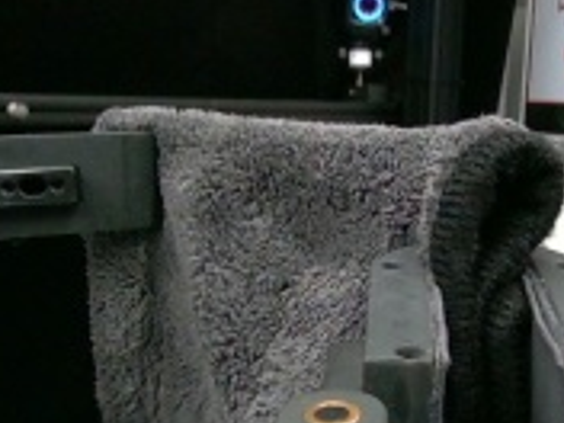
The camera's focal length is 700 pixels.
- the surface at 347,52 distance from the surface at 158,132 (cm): 118.6
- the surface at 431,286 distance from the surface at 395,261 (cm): 1.0
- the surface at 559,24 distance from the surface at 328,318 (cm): 139.2
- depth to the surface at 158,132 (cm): 18.9
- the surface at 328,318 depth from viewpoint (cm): 12.5
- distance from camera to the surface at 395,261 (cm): 9.7
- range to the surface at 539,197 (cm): 9.7
